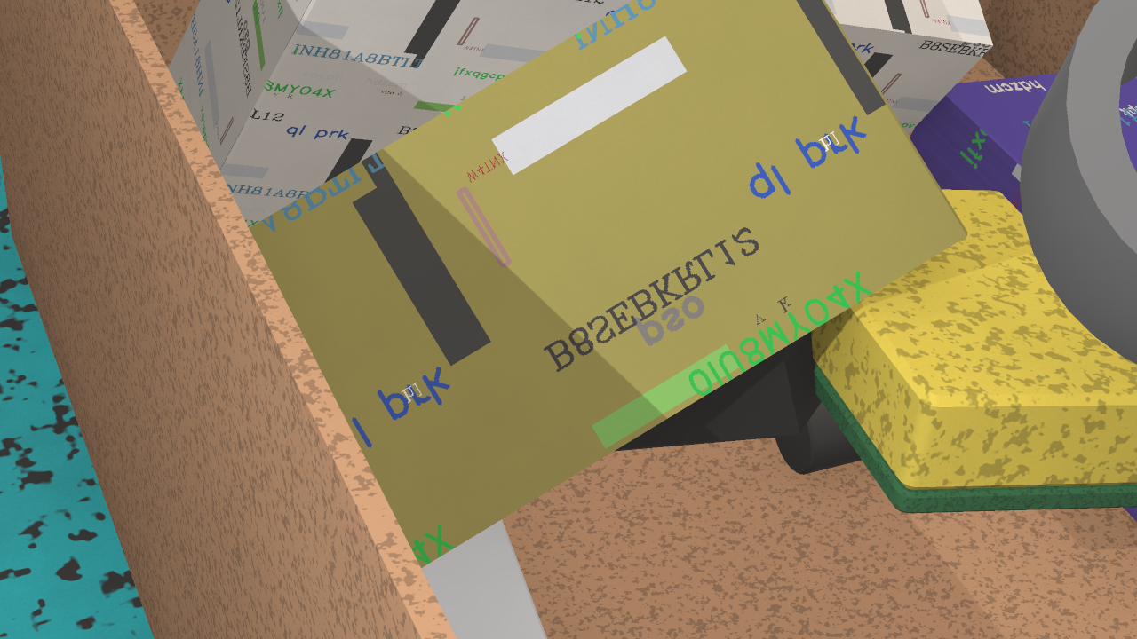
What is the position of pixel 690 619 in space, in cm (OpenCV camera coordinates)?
(3.5, 8.6, 62.6)

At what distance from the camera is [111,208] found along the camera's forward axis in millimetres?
521

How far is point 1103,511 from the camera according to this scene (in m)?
0.669

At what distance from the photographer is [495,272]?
1.722 ft

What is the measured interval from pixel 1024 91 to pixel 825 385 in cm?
17.7

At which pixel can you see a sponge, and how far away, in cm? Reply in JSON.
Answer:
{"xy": [981, 382], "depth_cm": 50.7}

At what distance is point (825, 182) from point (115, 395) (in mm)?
200

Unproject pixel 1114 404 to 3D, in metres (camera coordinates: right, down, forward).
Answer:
(0.128, 0.020, 0.512)

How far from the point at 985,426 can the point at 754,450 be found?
7.39 inches

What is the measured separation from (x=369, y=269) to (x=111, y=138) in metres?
0.069

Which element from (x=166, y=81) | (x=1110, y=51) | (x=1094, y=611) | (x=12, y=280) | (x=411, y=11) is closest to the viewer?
(x=166, y=81)

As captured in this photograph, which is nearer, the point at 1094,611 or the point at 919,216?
the point at 919,216

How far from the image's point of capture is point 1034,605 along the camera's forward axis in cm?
63.5

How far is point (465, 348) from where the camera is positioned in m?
0.523

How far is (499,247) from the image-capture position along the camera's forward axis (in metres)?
0.525

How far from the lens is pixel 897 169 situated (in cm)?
53.0

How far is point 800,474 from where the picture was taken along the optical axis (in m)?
0.675

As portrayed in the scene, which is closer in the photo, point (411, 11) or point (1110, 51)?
point (1110, 51)
